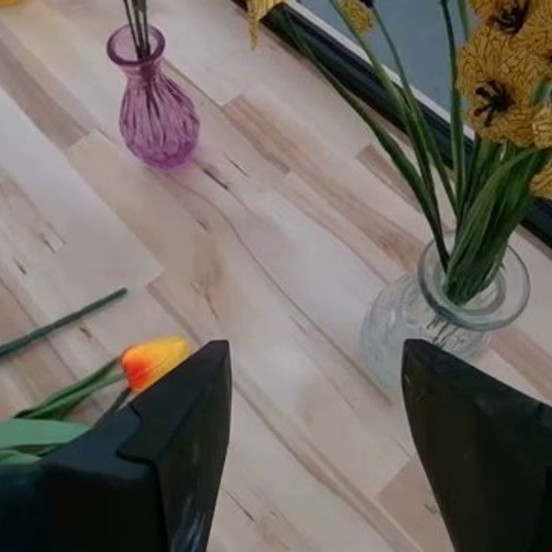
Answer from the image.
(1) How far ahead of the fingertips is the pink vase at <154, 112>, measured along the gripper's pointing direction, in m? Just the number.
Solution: 0.283
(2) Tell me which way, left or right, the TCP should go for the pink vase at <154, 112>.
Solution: left
